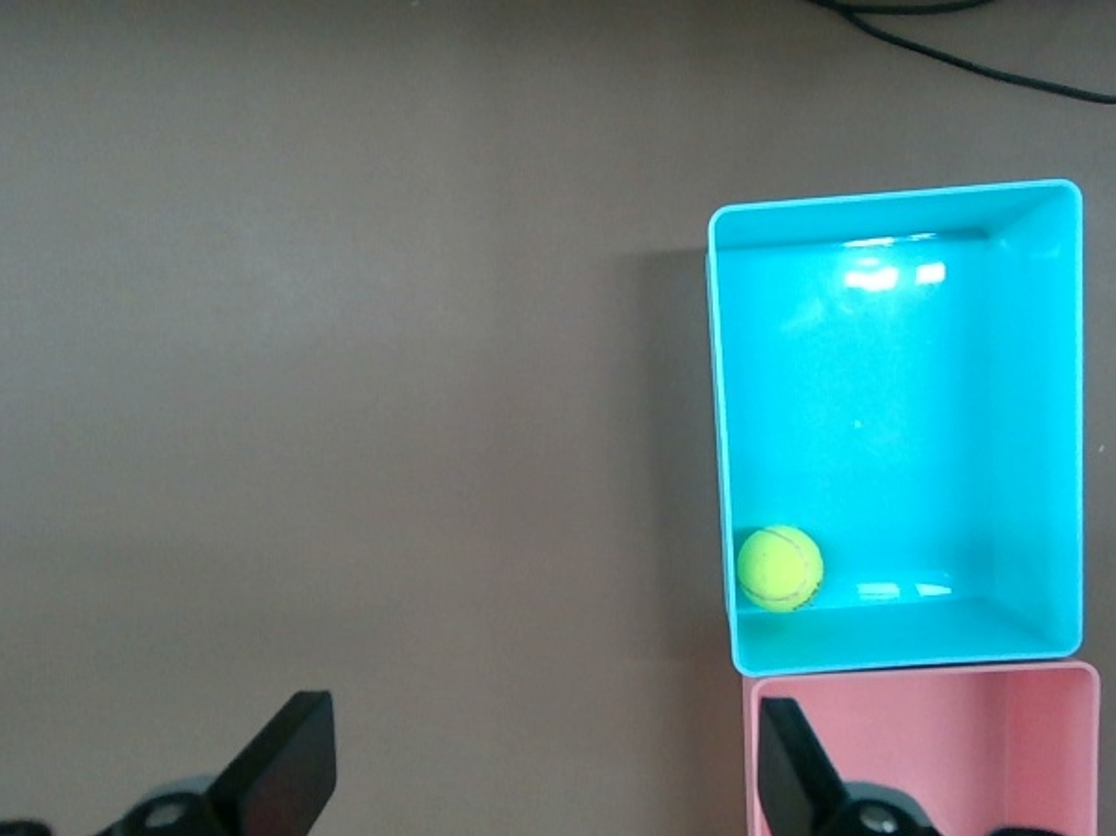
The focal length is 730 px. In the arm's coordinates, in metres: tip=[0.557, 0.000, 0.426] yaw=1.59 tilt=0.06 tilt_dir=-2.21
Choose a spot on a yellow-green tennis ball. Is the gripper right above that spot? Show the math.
Yellow-green tennis ball: pixel (779, 564)
Spot straight below the gripper: (605, 481)
Error right in the image ≈ 0.130 m
Error up in the image ≈ -0.056 m
Image right, in the arm's axes = (cos(yaw), sin(yaw)) = (cos(1.59), sin(1.59)) = (-0.019, 1.000)
Image up, in the arm's axes = (-sin(yaw), cos(yaw)) = (-1.000, -0.019)
Move = error right · image right + error up · image up = 0.130 · (-0.019, 1.000) + (-0.056) · (-1.000, -0.019) = (0.054, 0.131) m
Target = tip + move = (0.557, 0.000) + (0.054, 0.131) = (0.611, 0.131) m
Length of the move = √(0.054² + 0.131²) = 0.142 m
Lined up (within 0.02 m)? 0.142 ≥ 0.02, so no
